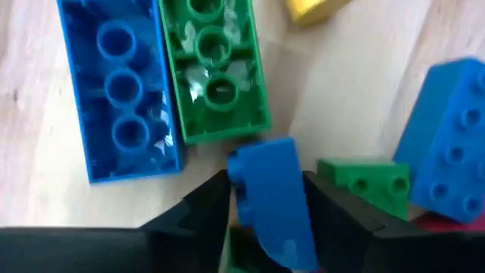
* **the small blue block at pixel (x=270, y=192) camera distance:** 3.1 inches
